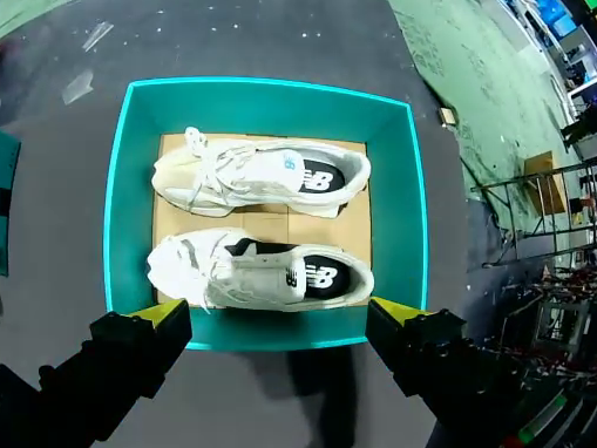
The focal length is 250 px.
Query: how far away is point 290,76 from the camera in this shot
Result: 122.6 cm
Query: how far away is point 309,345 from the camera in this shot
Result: 23.7 cm
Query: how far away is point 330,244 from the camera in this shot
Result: 39.0 cm
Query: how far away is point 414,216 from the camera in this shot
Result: 29.6 cm
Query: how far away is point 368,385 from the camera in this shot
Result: 39.7 cm
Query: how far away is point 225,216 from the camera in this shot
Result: 35.7 cm
